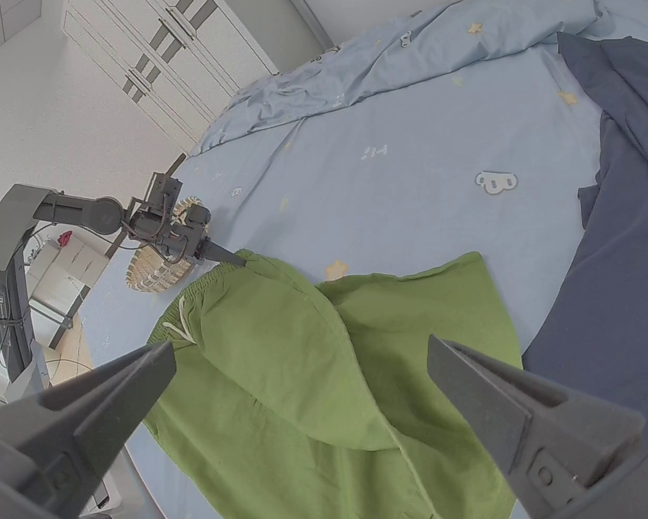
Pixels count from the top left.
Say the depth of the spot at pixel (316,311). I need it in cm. 30.1 centimetres.
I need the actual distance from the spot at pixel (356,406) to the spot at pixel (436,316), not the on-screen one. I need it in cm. 11.2 centimetres.
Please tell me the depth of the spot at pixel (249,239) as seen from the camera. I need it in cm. 53.1 centimetres.
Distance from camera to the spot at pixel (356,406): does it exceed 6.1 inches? Yep.
